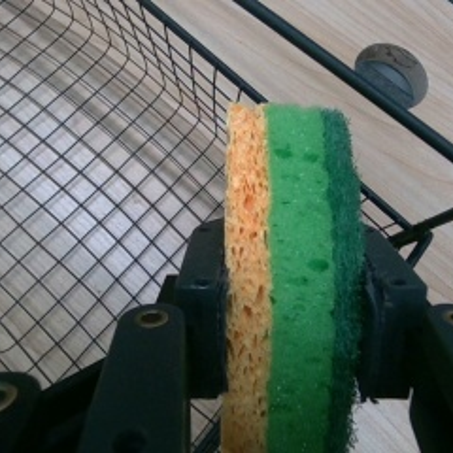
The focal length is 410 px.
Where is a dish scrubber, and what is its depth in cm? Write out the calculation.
Position in the image: (291, 216)
Endpoints: (229, 278), (360, 280)
Apparent size = √((360 − 229)² + (280 − 278)²) = 131 px
Real size ≈ 2.5 cm
Distance from the camera = focal length × real size ÷ apparent size = 410 × 2.5 ÷ 131 = 7.8 cm
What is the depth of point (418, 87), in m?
0.270
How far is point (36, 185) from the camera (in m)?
0.203
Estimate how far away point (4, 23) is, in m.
0.226
